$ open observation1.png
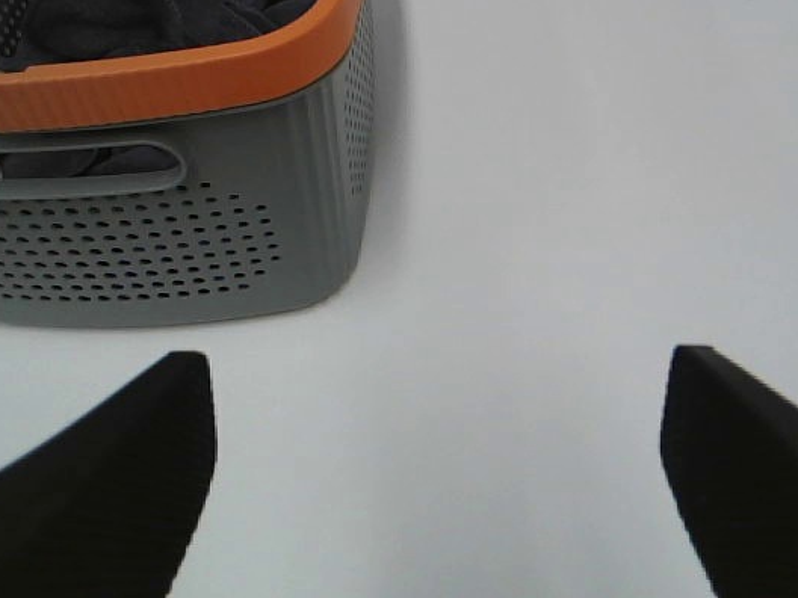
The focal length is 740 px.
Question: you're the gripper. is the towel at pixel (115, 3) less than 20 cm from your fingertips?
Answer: No.

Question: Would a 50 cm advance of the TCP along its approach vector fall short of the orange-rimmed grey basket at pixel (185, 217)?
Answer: No.

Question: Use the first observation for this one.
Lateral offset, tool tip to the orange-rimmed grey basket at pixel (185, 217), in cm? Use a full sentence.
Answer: Measured sideways from the fingers, the position of the orange-rimmed grey basket at pixel (185, 217) is 11.3 cm to the left.

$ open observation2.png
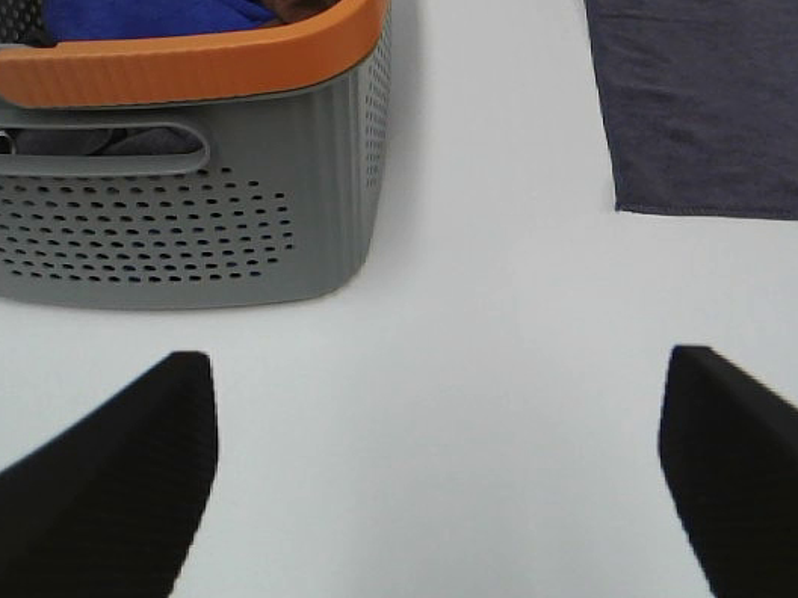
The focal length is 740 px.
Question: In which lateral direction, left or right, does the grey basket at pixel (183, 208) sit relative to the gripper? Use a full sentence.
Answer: To reach the grey basket at pixel (183, 208), the hand has to go left.

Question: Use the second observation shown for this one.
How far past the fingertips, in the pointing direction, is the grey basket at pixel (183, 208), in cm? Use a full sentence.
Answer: Measured along the approach axis, the fingertips are short of the grey basket at pixel (183, 208) by 22.5 cm.

